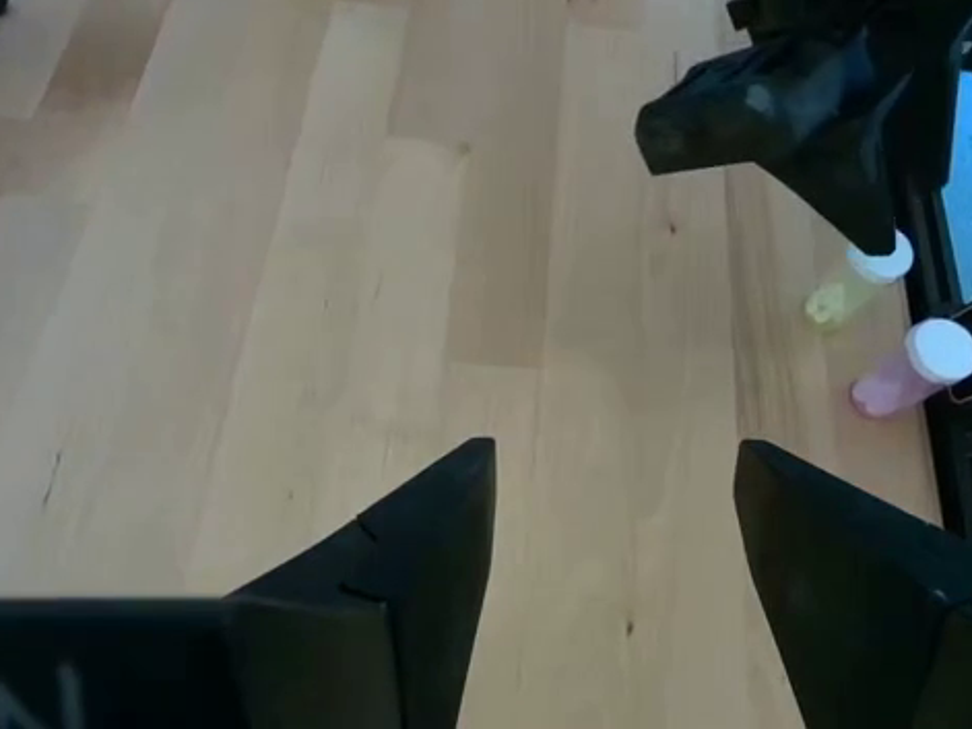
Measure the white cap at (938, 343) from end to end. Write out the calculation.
Real size ≈ 2.8 cm
Edges: (927, 320), (957, 381)
Size in pixels = √((957 - 927)² + (381 - 320)²) = 68 px
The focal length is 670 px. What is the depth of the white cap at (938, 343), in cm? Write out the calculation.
Depth = focal length × real size / size in pixels = 670 × 2.8 / 68 = 27.6 cm
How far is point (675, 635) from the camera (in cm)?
27.9
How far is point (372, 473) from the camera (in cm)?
29.6
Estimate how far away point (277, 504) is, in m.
0.288
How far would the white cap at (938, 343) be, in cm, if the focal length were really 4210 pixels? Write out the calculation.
Depth = focal length × real size / size in pixels = 4210 × 2.8 / 68 = 173.4 cm
